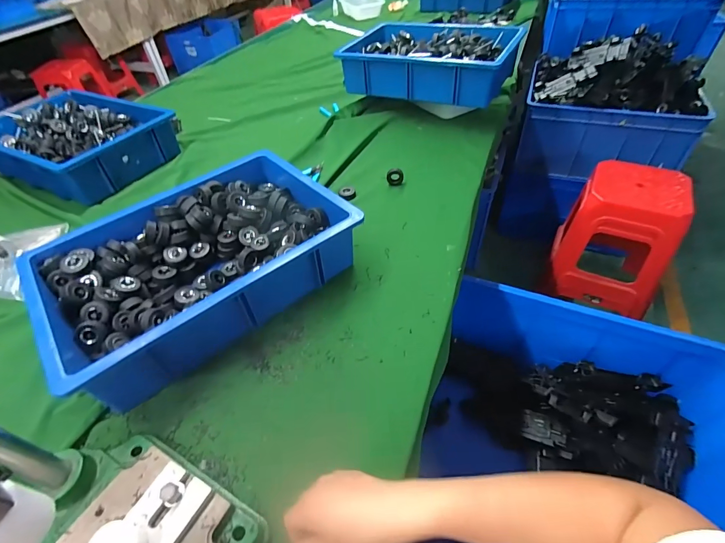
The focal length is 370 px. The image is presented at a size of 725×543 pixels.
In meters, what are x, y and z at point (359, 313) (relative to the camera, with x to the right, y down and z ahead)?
(-0.005, 0.066, 0.585)

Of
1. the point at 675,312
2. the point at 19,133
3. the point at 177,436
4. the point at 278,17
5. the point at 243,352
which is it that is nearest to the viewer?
the point at 177,436

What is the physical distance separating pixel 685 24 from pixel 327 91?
1363 mm

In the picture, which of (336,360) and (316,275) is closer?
(336,360)

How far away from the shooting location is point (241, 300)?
0.500m

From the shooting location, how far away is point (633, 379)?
2.475ft

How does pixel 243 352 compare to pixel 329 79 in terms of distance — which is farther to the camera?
pixel 329 79

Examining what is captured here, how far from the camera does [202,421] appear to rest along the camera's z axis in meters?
0.482

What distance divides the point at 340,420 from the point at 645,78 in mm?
1471

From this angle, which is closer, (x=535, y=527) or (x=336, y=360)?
(x=535, y=527)

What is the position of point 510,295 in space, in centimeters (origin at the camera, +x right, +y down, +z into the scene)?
(32.5, 5.3, 82.1)

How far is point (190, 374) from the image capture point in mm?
523

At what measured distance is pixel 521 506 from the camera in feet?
1.001

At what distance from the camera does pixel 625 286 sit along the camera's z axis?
1220 mm

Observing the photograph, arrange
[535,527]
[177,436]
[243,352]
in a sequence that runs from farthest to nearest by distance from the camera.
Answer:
[243,352] > [177,436] > [535,527]

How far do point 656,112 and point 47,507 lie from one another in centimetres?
165.2

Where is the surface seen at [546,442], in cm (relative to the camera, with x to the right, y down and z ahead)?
(39.1, 36.4, 79.3)

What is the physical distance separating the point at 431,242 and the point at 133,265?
0.504 meters

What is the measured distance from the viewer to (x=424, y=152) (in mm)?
890

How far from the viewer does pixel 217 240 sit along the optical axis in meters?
0.658

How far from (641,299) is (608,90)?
2.312 ft

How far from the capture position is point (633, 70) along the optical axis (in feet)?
3.978

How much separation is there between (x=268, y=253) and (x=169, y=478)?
1.155 ft
